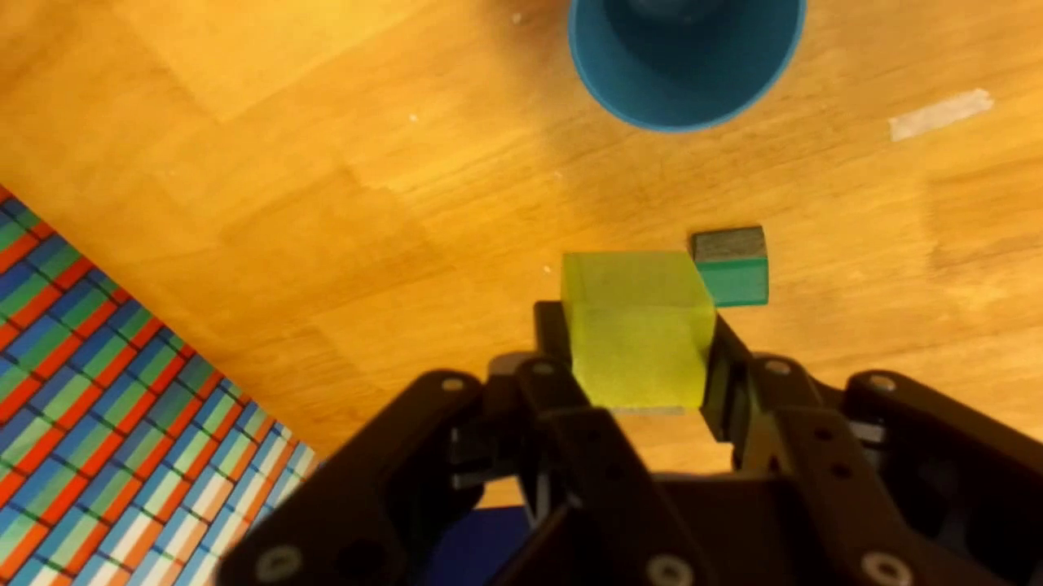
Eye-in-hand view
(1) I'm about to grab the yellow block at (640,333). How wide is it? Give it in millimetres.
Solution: 35 millimetres
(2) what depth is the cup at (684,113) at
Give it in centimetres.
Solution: 22.6 centimetres
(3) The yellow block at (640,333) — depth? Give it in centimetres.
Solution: 14.5 centimetres
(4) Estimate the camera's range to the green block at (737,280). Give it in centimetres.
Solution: 33.3 centimetres
